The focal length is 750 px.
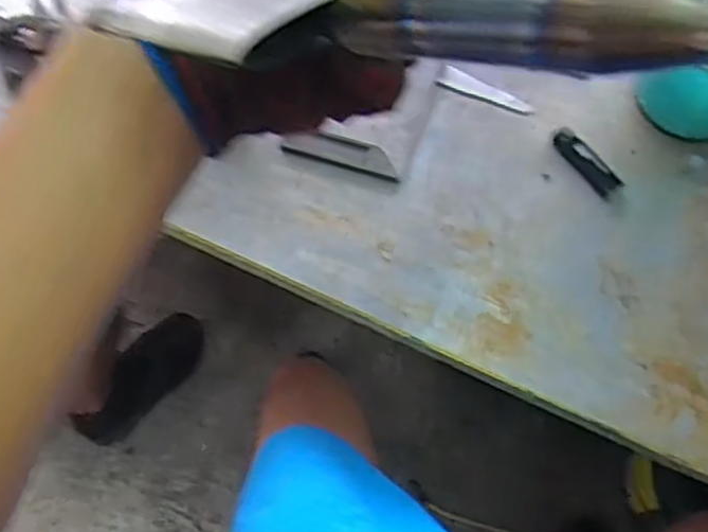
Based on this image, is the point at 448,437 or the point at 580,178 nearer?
the point at 580,178

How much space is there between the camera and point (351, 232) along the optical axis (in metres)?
0.642

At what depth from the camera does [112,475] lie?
1284 mm

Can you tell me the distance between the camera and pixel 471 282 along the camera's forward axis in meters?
0.629

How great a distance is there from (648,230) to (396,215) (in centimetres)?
22.0

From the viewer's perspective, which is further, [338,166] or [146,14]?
[338,166]

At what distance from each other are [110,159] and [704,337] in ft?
1.693

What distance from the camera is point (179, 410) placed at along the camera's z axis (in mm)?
1307

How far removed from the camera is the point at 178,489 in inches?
49.56

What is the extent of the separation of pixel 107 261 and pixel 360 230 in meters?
0.388

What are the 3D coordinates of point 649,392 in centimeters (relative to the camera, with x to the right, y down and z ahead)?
(23.5, 10.1, 58.7)

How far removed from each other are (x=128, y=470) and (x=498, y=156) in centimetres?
91.7

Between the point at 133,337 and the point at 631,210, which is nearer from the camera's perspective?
the point at 631,210

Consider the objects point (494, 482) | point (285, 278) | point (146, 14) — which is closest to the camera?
point (146, 14)

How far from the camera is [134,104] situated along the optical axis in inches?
10.34

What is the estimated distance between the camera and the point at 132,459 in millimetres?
1299

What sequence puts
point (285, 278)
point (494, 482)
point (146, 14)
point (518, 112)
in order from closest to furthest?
point (146, 14), point (285, 278), point (518, 112), point (494, 482)

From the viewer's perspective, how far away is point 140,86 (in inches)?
10.35

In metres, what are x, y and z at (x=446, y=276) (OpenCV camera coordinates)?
(0.077, 0.008, 0.628)

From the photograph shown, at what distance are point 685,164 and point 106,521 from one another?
1.050 m

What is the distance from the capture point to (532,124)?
0.686 metres

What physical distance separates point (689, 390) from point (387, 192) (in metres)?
0.300

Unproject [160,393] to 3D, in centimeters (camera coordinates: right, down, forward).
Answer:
(-33.4, 22.0, 132.3)
